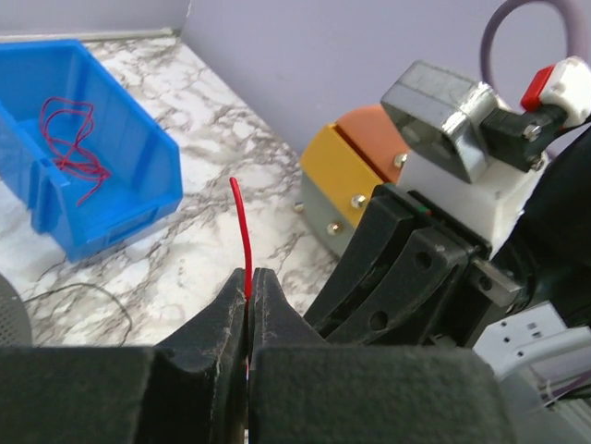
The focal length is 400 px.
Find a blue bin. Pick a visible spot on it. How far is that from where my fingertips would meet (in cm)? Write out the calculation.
Where the fingertips would meet: pixel (254, 277), depth ≈ 14.9 cm
Blue bin: pixel (147, 176), depth ≈ 51.7 cm
Ahead = object depth - fingertip depth = 51.7 - 14.9 = 36.8 cm
Right of the fingertips ≈ -15.7 cm
Down from the fingertips ≈ -8.4 cm
Distance = √(ahead² + right² + down²) = √(36.8² + (-15.7)² + (-8.4)²) = 40.9 cm
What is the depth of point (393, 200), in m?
0.19
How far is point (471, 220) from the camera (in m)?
0.17
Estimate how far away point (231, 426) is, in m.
0.06
